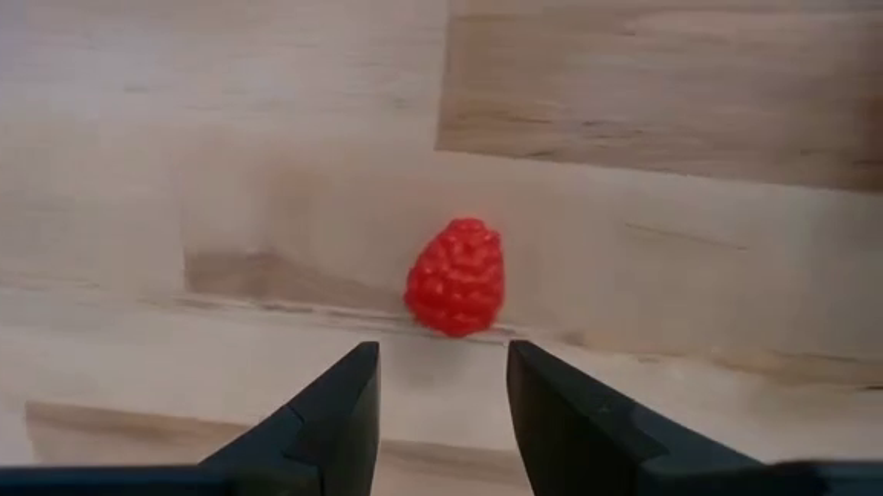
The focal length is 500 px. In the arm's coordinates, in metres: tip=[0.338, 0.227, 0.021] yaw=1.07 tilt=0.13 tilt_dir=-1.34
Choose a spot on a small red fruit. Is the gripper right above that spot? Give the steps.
Small red fruit: at (456, 280)
Going straight down, the gripper lands at: (451, 338)
Offset right in the picture ≈ 0.001 m
Offset up in the picture ≈ 0.015 m
Picture right, in the arm's axes = (cos(yaw), sin(yaw)) = (cos(1.07), sin(1.07)) = (0.480, 0.877)
Picture up, in the arm's axes = (-sin(yaw), cos(yaw)) = (-0.877, 0.480)
Move = offset right × picture right + offset up × picture up = 0.001 × (0.480, 0.877) + 0.015 × (-0.877, 0.480) = (-0.013, 0.008) m
New position = tip + move = (0.338, 0.227) + (-0.013, 0.008) = (0.325, 0.235) m
Distance to move = √((-0.013)² + 0.008²) = 0.015 m
Lined up (within 0.02 m)? 0.015 < 0.02, so yes
